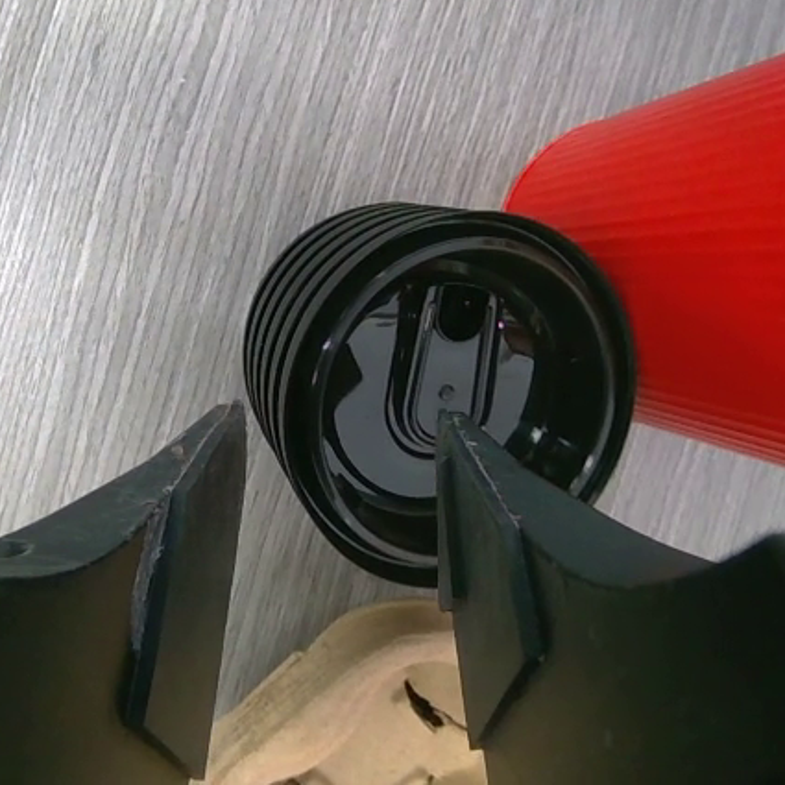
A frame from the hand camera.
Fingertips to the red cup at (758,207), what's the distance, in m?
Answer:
0.093
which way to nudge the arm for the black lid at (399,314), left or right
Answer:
right
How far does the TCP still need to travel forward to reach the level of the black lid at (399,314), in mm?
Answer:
36
